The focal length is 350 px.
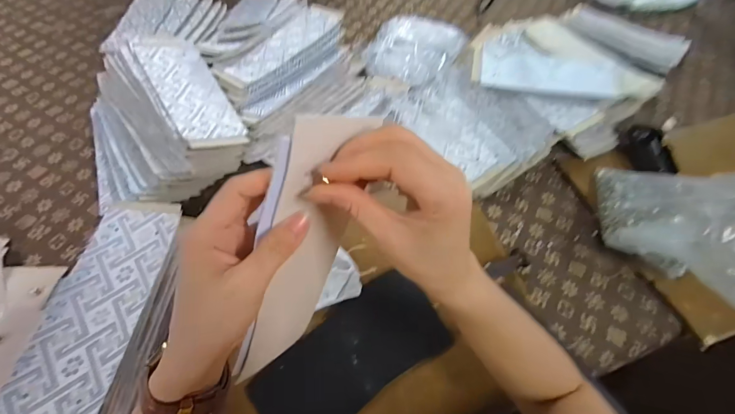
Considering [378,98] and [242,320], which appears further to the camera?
[378,98]

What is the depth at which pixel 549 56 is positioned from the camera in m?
0.632

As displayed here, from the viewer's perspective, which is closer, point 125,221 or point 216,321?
point 216,321

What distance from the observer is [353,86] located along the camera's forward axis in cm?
62.9

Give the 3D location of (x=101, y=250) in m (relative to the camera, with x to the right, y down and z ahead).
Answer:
(-0.297, 0.049, 0.394)

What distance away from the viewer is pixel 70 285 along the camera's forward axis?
1.208 feet

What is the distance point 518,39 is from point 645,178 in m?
0.324

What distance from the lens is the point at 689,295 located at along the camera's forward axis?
45.4 centimetres

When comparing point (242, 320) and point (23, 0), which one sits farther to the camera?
point (23, 0)

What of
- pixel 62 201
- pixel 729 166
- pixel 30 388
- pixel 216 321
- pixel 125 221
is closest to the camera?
pixel 216 321

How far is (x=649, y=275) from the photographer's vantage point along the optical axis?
0.489 meters

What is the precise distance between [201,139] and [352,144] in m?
0.342

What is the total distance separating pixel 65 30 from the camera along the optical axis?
0.763 metres

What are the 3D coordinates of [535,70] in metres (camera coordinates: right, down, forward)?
(0.294, -0.238, 0.617)

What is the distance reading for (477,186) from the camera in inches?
21.96

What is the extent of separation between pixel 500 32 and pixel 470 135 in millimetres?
236

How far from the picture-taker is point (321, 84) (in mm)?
610

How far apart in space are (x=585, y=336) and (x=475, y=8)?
2.473ft

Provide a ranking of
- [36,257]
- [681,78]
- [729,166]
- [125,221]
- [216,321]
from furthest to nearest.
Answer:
1. [681,78]
2. [729,166]
3. [36,257]
4. [125,221]
5. [216,321]

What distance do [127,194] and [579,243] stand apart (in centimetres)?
65.8

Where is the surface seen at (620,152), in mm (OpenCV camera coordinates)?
(442, -94, 614)

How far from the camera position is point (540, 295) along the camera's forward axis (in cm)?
48.0

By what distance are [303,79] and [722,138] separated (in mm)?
801
